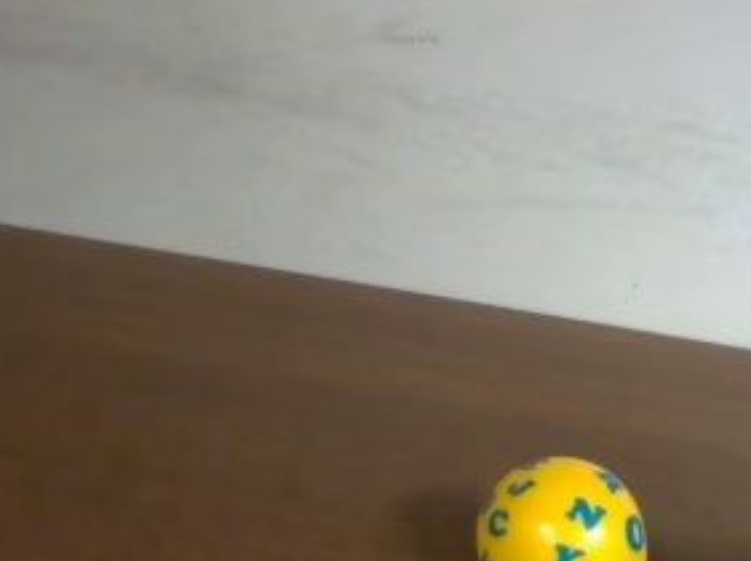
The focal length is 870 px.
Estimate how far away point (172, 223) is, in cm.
60.8
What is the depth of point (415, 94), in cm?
56.0
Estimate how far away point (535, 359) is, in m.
0.563
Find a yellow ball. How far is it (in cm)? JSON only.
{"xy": [562, 543], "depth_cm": 31.9}
